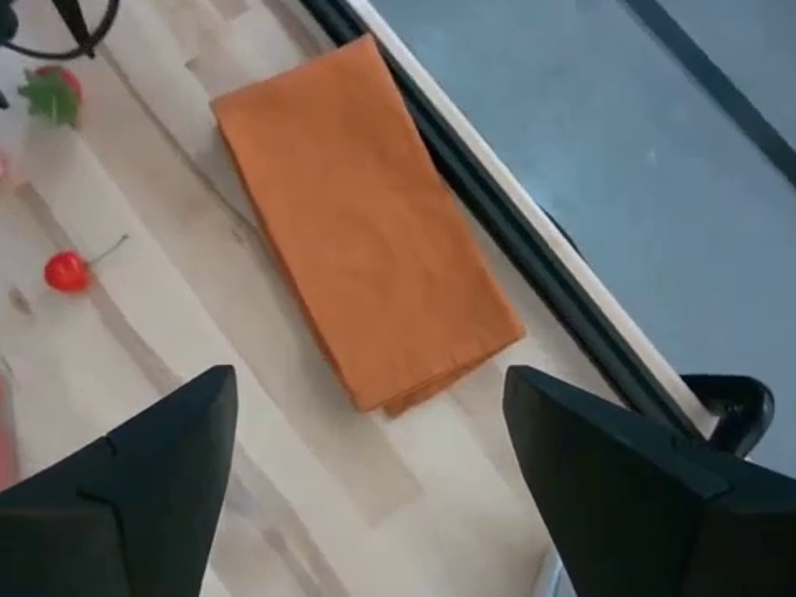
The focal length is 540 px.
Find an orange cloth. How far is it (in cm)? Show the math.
Location: (412, 317)
Opposite edges: (285, 73), (447, 385)
Apparent span = sqrt((447 - 285)^2 + (385 - 73)^2) = 352 px
True span: about 23.0 cm
Depth = focal length * true span / apparent span = 540 * 23.0 / 352 = 35.3 cm
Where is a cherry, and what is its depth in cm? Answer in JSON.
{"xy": [68, 279], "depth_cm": 33.3}
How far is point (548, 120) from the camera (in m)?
1.353
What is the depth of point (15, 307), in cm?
34.5
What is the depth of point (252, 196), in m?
0.352
